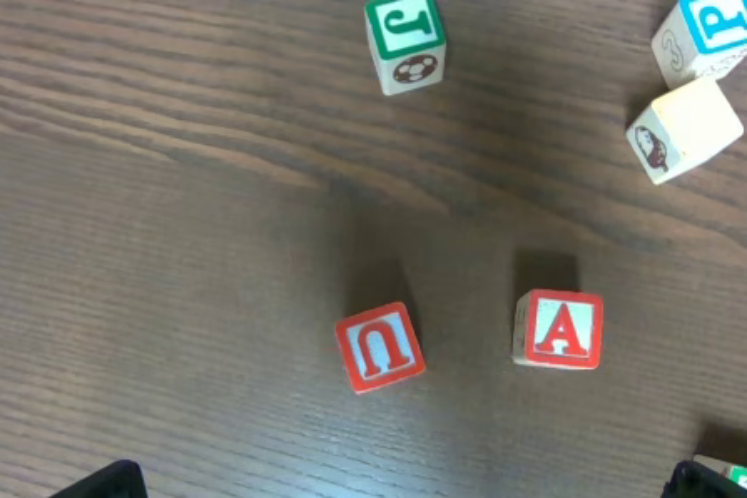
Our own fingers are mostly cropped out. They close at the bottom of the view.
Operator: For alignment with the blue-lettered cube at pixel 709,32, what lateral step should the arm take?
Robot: Right 13.4 centimeters.
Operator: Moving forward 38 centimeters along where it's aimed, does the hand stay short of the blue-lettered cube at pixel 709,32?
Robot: No.
